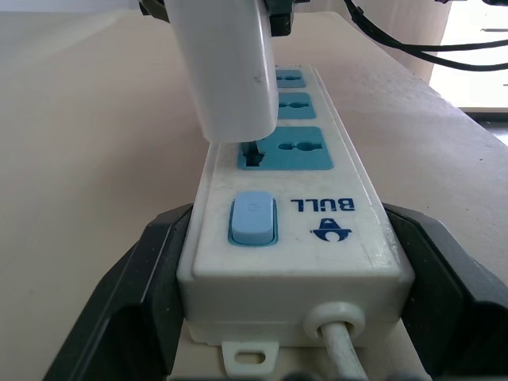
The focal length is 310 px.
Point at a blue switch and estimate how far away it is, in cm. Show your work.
Pixel: (252, 229)
Edges: (231, 218), (274, 218)
Span in the image = 274 - 231 = 43 px
True span ~ 1.1 cm
Distance from the camera = focal length * true span / span in the image = 310 * 1.1 / 43 = 7.9 cm
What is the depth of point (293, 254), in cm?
7.7
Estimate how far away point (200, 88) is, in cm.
8.2
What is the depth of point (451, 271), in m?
0.062
